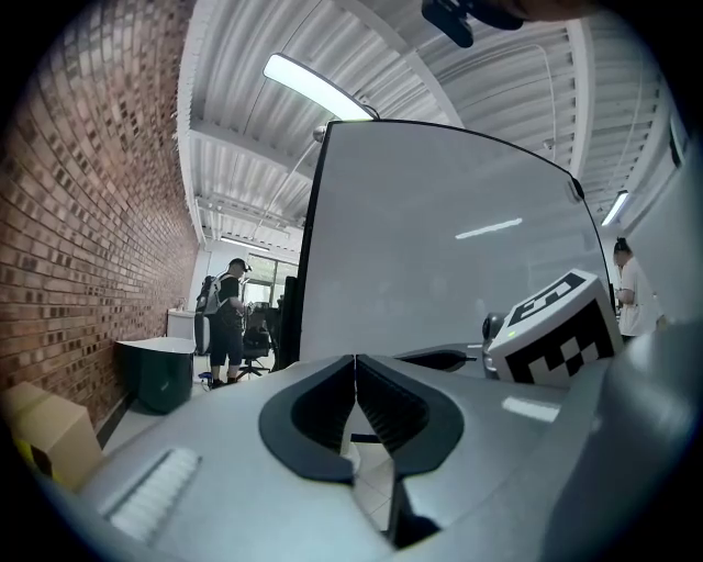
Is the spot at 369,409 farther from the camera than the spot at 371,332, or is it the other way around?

The spot at 371,332 is the more distant one.

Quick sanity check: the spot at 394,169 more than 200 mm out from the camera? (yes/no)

Yes

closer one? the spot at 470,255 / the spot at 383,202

It looks like the spot at 470,255 is nearer.

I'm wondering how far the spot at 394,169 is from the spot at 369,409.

Best guess: 485 mm.

